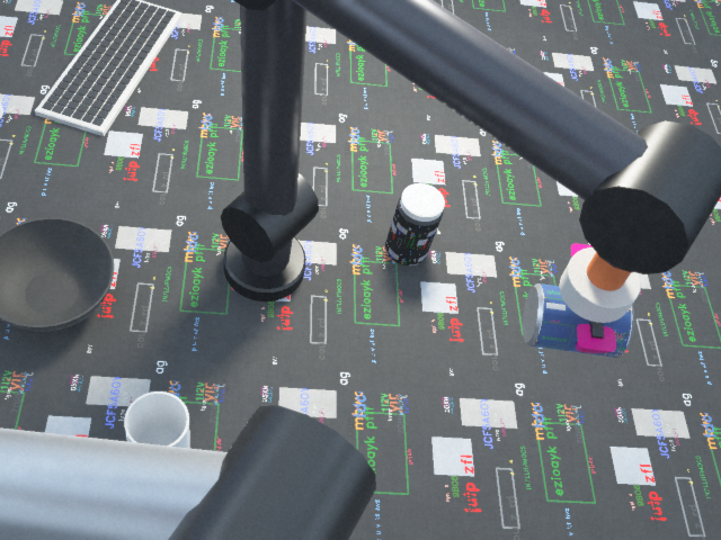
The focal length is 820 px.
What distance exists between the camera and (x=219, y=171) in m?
1.436

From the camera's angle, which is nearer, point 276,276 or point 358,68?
point 276,276

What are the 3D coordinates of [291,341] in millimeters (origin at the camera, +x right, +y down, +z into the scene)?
(-107, 111, 1267)

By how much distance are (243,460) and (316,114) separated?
110.9cm

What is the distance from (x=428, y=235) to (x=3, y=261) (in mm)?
659

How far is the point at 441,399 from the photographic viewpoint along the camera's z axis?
1252 millimetres

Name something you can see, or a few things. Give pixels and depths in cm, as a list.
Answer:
- keyboard [109,66]: 151.4 cm
- bowl [45,273]: 126.0 cm

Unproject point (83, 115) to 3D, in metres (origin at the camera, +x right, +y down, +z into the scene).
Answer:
(-0.492, -0.276, 1.442)

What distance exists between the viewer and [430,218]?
1.281m

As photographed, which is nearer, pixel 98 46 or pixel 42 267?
pixel 42 267

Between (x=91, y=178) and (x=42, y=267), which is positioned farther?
(x=91, y=178)

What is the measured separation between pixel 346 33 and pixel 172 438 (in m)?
0.621

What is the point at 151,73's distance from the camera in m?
1.545

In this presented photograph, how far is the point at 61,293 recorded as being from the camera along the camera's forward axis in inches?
49.02

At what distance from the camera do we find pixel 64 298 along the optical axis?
1.241 m

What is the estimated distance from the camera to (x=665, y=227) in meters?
0.732

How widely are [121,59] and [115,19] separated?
0.112m

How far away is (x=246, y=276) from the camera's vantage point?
128.0 centimetres
